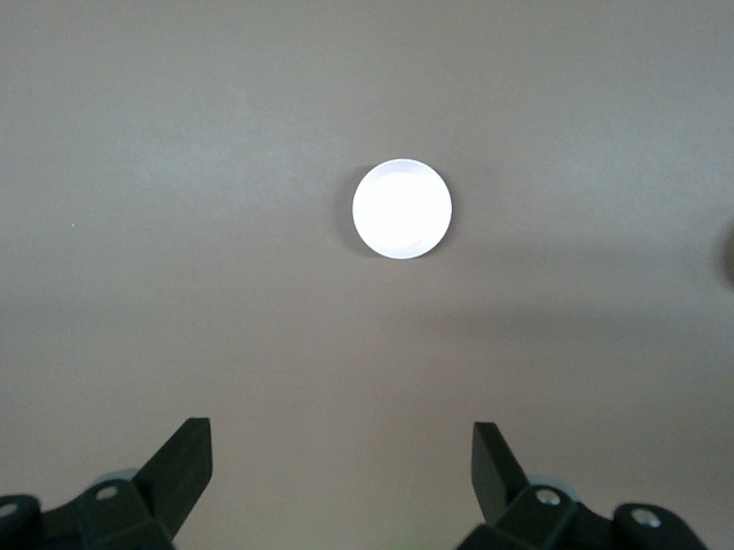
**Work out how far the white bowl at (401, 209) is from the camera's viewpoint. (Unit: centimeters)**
57.0 cm.

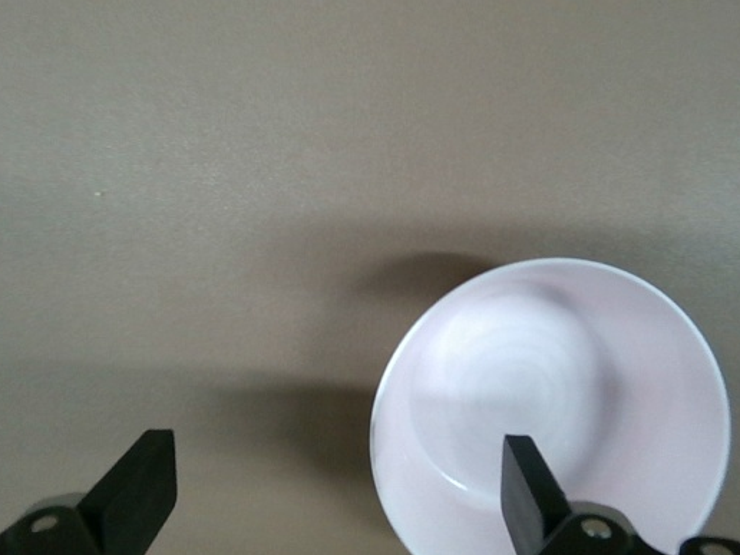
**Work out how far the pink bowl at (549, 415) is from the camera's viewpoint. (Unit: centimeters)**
21.7 cm.

